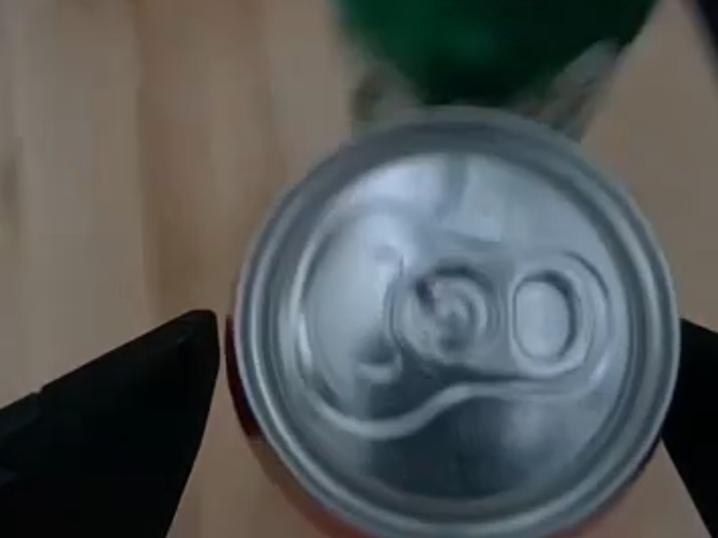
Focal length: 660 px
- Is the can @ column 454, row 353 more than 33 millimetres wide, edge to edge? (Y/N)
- Y
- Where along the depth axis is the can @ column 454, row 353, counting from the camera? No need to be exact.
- 8 centimetres
